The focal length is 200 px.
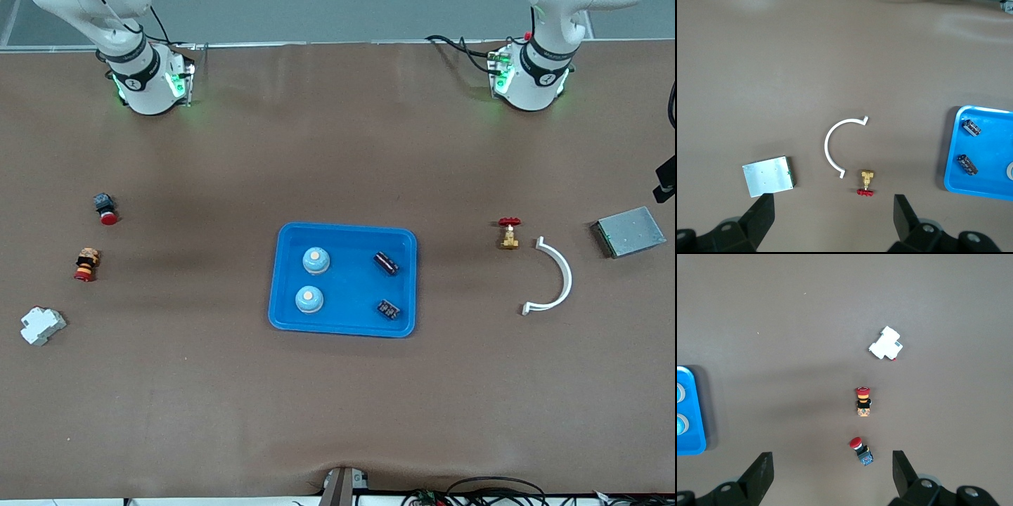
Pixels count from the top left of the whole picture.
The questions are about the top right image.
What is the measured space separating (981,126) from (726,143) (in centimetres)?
77.9

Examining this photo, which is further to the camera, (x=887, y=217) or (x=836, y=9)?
(x=887, y=217)

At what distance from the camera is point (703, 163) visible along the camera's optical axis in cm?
62.0

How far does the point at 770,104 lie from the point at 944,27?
0.567m

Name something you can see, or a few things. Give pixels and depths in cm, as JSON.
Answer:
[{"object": "white curved clip", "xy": [826, 145], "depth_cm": 59.8}, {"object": "grey metal box", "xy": [768, 175], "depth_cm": 58.7}, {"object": "small brass valve", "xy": [866, 181], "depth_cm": 59.8}]

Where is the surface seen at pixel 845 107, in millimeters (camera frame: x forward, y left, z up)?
(612, 4, 61)

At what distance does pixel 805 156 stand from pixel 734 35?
41.6 cm

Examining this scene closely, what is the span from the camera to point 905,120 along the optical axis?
2.020ft

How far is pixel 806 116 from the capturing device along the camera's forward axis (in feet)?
2.013

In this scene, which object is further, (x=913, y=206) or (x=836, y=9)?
(x=913, y=206)

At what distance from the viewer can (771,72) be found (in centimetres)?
60.3

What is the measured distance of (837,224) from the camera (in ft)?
2.089

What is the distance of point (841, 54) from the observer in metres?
0.601

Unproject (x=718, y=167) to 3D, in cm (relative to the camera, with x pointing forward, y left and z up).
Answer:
(62.1, 39.4, -12.0)

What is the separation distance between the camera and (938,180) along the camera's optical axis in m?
0.629

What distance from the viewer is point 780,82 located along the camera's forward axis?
1.987 ft

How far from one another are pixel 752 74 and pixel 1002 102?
0.760m
